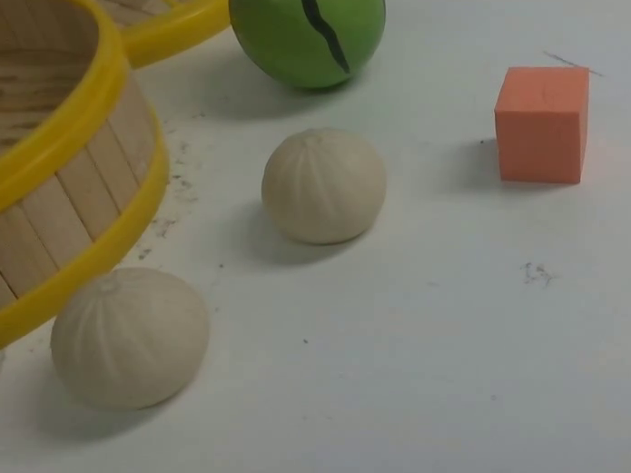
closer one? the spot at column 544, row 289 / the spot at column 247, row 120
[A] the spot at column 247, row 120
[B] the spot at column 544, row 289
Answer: [B] the spot at column 544, row 289
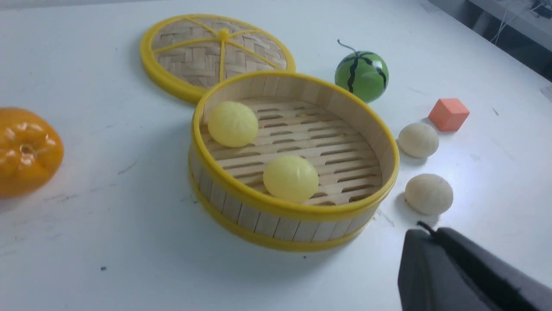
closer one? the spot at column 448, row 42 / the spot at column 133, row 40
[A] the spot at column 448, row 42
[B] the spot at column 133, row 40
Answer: [B] the spot at column 133, row 40
